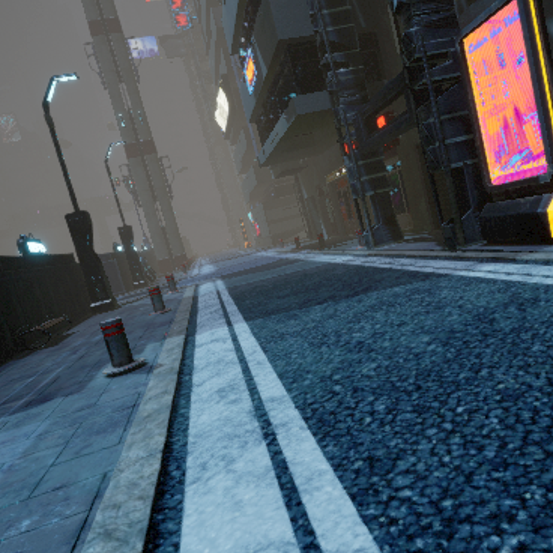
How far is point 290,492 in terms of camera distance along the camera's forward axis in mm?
2139

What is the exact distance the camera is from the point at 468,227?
8.10m

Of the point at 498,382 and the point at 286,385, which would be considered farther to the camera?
the point at 286,385

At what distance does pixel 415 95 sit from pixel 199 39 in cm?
6749

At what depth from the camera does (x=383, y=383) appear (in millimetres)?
3081

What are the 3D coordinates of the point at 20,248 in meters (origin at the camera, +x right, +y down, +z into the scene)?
(-6.09, -0.67, 12.50)

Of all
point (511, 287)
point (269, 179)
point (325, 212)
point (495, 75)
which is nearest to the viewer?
point (511, 287)

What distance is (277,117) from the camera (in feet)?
57.2

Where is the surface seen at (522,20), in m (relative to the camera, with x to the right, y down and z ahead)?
(3.20, -3.33, 5.90)

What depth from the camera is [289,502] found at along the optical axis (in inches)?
81.2

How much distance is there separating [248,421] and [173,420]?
2.53ft

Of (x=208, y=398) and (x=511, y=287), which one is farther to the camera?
(x=511, y=287)

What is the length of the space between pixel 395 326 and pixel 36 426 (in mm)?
3270

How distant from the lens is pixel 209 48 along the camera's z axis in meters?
47.6

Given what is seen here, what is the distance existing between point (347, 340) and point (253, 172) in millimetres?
35736

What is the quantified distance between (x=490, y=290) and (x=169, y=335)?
460cm

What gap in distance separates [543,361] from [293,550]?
1.87 m

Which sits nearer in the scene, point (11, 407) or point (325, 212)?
point (11, 407)

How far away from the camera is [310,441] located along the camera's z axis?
2581 mm

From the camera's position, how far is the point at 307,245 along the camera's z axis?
2396 cm

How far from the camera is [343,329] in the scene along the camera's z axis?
15.9 ft

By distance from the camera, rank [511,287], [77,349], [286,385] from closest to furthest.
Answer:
[286,385] < [511,287] < [77,349]

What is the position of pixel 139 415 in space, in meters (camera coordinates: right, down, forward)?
(-1.02, 1.06, 3.83)
